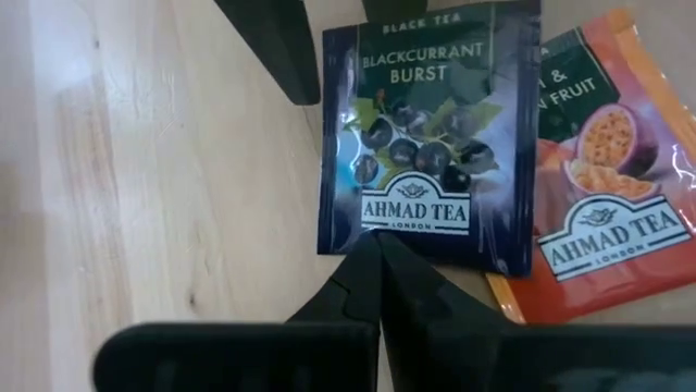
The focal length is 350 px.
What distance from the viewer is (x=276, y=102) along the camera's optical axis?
13.6 cm

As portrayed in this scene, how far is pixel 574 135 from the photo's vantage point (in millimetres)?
98

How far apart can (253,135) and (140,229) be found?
0.063 m

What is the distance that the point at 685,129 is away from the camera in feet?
0.299

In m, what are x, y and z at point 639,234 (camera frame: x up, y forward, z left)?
(-0.010, 0.088, -0.074)

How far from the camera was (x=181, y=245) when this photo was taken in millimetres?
138

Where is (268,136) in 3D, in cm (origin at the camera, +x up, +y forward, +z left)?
(2.2, 13.5, 3.0)

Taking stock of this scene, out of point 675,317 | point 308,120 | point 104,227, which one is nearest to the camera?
point 675,317

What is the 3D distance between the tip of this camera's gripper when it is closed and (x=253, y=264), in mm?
47

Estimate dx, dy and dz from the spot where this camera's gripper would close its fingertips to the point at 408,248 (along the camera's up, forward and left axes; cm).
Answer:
(0.4, -1.5, -0.6)

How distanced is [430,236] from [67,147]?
0.179 metres

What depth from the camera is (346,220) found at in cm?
11.0

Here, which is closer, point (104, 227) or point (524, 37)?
point (524, 37)

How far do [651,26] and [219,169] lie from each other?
0.148 m

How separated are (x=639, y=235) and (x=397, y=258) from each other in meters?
0.062

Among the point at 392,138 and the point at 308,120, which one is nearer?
the point at 392,138

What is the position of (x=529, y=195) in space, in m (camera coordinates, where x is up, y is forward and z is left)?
(0.000, 0.094, -0.049)

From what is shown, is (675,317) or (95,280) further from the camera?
(95,280)

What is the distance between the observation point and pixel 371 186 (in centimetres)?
10.8

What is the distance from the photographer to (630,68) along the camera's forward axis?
0.098m

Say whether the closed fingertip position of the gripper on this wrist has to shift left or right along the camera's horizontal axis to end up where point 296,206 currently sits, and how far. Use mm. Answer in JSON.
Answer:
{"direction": "left", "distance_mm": 28}

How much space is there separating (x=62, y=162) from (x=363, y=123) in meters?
0.156

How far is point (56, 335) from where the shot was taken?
150 mm

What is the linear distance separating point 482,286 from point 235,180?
9.4cm

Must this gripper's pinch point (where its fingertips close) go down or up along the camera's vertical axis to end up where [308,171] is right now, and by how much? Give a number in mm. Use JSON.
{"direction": "up", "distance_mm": 27}

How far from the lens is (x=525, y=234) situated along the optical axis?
0.094 metres

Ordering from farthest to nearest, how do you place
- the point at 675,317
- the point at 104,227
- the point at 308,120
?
the point at 104,227, the point at 308,120, the point at 675,317
